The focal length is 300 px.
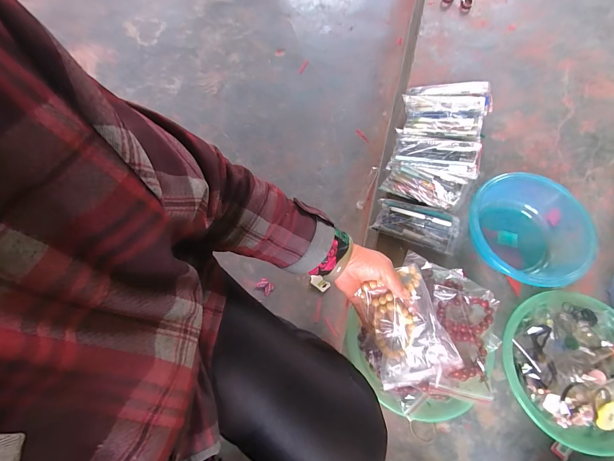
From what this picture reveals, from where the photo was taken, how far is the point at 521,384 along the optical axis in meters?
0.51

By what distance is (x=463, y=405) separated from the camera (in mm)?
467

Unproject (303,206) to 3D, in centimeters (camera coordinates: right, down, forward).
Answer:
(-0.4, -3.2, 39.6)

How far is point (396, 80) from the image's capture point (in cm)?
99.2

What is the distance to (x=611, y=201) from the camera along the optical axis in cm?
65.2

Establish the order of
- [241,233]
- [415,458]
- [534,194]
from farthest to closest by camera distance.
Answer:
1. [534,194]
2. [415,458]
3. [241,233]

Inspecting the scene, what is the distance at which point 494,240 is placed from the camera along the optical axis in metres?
0.64

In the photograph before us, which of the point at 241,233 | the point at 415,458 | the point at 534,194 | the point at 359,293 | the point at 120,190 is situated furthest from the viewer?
the point at 534,194

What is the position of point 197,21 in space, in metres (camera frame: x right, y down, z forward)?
(-0.398, -0.762, 1.092)

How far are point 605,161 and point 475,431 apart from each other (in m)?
0.67

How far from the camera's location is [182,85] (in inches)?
38.68

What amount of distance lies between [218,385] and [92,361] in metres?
0.20

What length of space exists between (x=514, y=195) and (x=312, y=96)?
67.2 centimetres

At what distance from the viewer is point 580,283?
63.6 cm

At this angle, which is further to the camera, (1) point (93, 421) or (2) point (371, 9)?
(2) point (371, 9)

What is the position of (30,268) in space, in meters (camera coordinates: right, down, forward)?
(-0.128, 0.018, 0.139)

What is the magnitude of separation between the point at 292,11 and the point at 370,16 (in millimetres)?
284

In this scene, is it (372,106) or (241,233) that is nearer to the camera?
(241,233)

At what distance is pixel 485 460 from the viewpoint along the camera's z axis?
0.51 m

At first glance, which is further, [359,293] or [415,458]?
[415,458]

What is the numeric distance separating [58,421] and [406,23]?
1.33 m

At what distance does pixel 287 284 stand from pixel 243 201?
47.5 centimetres

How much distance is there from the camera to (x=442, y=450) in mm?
508
